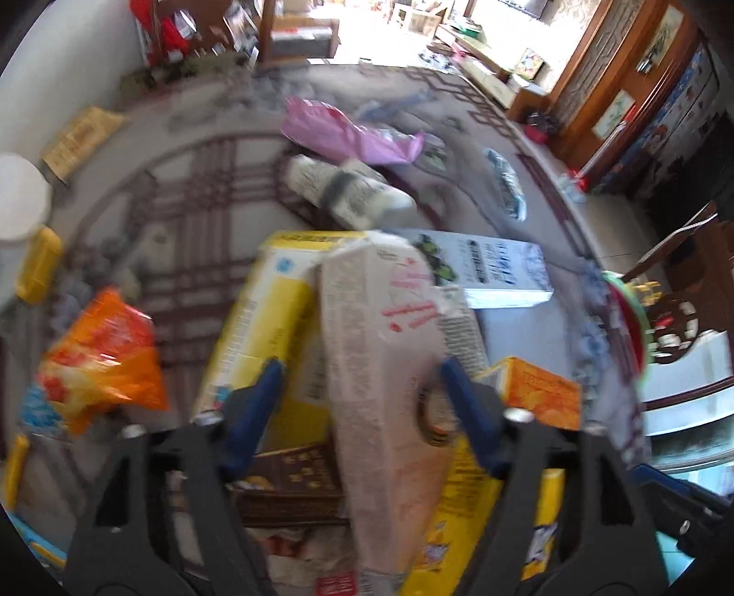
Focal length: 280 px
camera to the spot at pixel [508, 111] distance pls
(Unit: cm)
190.0 centimetres

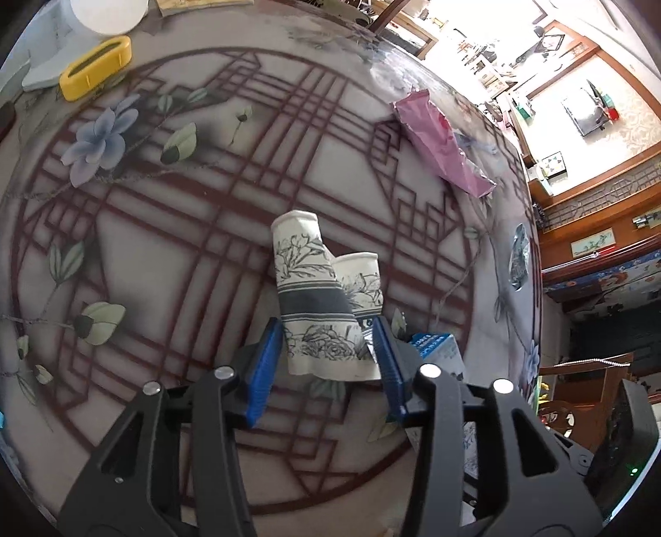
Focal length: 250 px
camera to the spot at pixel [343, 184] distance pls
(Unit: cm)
19.8 centimetres

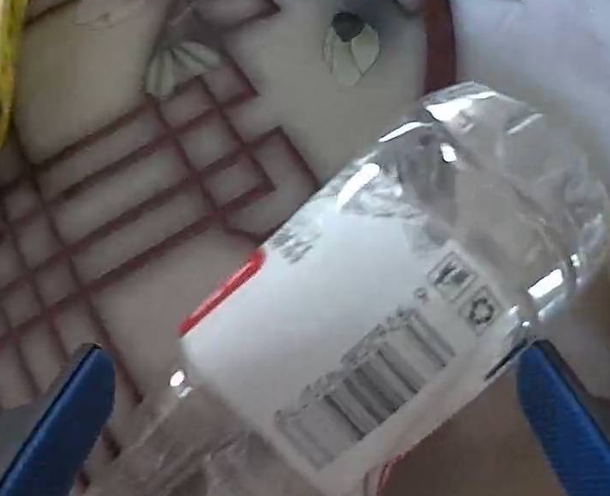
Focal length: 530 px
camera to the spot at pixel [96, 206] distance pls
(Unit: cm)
15.5 centimetres

